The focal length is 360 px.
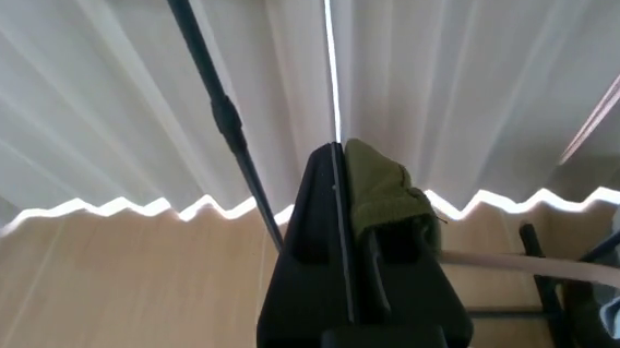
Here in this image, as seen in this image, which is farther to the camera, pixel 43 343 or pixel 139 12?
pixel 43 343

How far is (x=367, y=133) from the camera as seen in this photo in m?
0.931

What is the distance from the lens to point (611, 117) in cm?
81.4

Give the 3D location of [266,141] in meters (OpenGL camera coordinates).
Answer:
(-0.116, 0.090, -0.959)

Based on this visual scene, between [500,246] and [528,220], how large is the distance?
0.133m

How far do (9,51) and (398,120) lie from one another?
34.28 inches

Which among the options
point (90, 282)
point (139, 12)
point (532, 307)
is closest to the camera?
point (139, 12)

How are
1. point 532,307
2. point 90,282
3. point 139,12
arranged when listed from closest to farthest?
point 139,12
point 532,307
point 90,282

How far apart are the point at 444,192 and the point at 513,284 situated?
33.4 cm

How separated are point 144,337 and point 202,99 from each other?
78.1 centimetres

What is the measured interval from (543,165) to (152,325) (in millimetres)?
1267

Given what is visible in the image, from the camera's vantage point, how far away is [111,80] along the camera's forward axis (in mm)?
837

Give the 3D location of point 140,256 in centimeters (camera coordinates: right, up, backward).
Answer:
(-59.9, -29.2, -126.1)

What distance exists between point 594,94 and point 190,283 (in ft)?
4.025

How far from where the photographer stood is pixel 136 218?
53.11 inches

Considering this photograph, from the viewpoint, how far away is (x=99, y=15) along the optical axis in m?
0.671

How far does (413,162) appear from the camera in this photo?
98.1 centimetres

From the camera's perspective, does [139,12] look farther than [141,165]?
No

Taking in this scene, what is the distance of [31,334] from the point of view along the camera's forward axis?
1.167 meters

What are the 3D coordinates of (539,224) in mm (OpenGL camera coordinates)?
(738, -161, -1124)

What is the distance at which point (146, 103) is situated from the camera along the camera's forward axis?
88.0cm

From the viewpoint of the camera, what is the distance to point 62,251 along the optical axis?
4.316 feet

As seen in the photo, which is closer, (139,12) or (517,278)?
(139,12)
